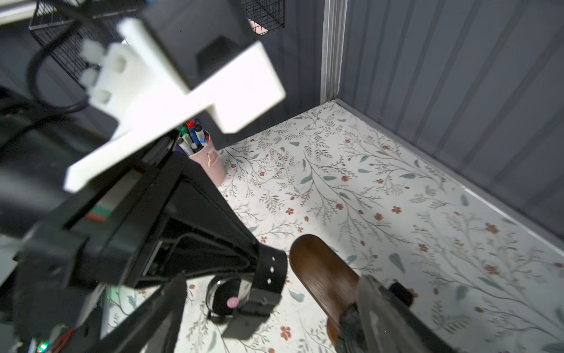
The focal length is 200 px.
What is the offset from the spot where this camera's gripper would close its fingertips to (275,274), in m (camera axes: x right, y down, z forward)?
(0.001, 0.009, 0.029)

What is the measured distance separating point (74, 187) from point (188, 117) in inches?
2.06

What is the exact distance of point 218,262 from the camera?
12.8 cm

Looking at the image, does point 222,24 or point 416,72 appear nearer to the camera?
point 222,24

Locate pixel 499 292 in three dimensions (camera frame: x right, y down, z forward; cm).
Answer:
(33.5, 16.4, 29.2)

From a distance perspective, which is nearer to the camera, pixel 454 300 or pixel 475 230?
pixel 454 300

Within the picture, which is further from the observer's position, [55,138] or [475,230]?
[475,230]

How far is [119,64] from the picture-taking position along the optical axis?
0.235ft

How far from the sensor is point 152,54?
0.062m

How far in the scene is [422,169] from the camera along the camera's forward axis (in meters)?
0.445

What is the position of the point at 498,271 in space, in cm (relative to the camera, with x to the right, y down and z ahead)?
(35.3, 14.3, 30.9)

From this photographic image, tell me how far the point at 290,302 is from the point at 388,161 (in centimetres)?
36.8

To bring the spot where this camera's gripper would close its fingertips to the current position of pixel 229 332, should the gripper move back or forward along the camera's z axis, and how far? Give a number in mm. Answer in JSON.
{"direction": "forward", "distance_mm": 40}

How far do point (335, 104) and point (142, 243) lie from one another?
686 mm

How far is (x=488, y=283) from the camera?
302 millimetres

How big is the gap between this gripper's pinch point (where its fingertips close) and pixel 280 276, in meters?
0.032

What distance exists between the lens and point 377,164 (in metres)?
0.476

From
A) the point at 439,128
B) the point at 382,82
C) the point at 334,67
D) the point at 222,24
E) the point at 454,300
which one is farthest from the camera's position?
the point at 334,67

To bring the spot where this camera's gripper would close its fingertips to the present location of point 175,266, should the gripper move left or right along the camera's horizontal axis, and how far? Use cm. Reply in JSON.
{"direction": "left", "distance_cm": 6.0}

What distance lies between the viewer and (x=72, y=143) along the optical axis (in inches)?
3.41

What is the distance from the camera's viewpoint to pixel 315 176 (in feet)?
1.582

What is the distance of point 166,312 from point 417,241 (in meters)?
0.413

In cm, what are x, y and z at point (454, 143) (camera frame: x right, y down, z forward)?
(39.5, -5.9, 42.9)

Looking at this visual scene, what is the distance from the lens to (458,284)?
306 mm

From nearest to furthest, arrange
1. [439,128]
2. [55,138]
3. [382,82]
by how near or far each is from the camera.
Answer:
[55,138]
[439,128]
[382,82]

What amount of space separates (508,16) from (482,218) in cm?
30.4
